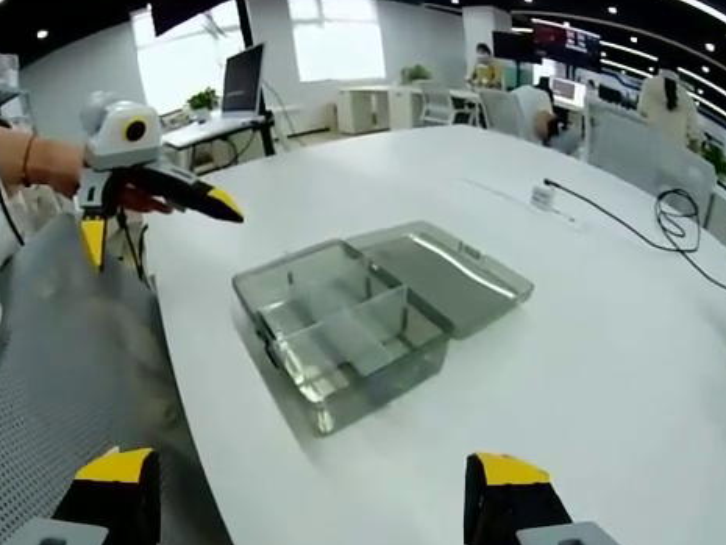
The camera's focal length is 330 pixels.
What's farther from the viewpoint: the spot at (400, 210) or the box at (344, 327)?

spot at (400, 210)

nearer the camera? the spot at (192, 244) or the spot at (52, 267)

spot at (52, 267)

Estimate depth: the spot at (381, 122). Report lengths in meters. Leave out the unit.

4.795

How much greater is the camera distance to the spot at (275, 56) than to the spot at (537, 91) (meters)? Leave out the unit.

2.415

